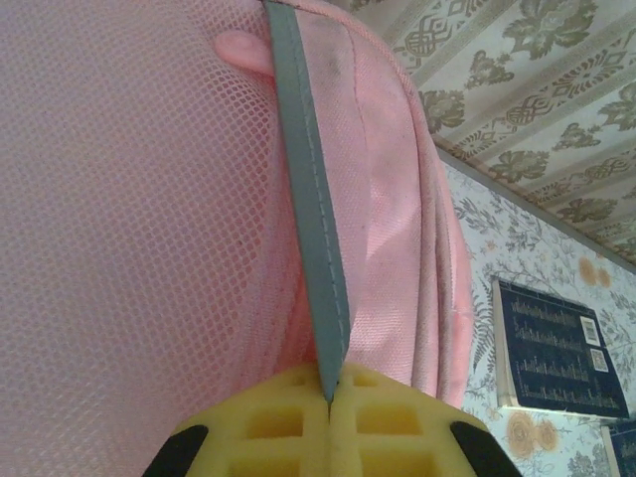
hey which is further back, point (502, 332) or point (562, 190)
Answer: point (562, 190)
Say which is nearer to the lens: point (620, 75) or point (575, 407).
Answer: point (620, 75)
Can you tell how far point (594, 323) is from the camera, in inches?
Answer: 19.3
Give me the depth of point (520, 384). Give it in inches.
Answer: 15.2
Give me the range from the camera to point (565, 461). Give it in inches.
Answer: 16.1
Find the distance between point (620, 75) and point (594, 323). Give it in inches.
Answer: 12.0
